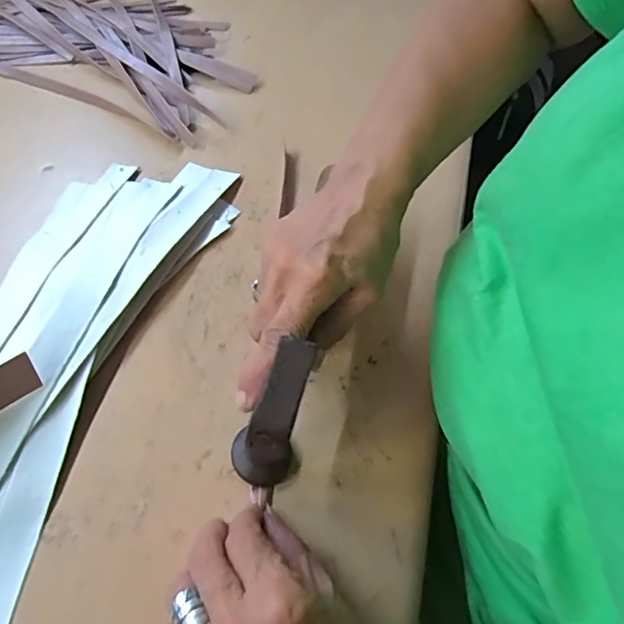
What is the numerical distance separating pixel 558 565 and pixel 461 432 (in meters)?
0.06

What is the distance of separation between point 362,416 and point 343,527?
62 mm

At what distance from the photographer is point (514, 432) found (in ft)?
0.78

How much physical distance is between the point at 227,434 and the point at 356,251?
131 mm

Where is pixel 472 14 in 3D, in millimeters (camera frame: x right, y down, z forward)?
(93, -175, 298)

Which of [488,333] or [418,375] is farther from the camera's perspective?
[418,375]

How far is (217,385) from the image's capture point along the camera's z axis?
1.035ft

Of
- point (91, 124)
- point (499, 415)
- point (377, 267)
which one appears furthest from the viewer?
point (91, 124)

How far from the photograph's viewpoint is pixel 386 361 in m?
0.34

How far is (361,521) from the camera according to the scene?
0.28 meters

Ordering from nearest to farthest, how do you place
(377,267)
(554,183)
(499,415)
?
(554,183), (499,415), (377,267)

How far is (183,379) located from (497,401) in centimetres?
17.7

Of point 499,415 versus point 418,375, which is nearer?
point 499,415

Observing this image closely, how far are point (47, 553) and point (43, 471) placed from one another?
0.04 m

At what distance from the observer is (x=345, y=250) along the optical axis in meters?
0.26

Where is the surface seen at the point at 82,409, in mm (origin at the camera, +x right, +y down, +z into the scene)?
(-136, 57, 293)

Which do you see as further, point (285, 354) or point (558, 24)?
point (558, 24)

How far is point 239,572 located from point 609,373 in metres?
0.16

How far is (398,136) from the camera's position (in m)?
0.29

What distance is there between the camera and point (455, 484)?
30.7cm

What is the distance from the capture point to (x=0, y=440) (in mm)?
267

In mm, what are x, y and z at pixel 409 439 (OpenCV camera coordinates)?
(54, 72, 309)

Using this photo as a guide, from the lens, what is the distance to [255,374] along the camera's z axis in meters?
0.25
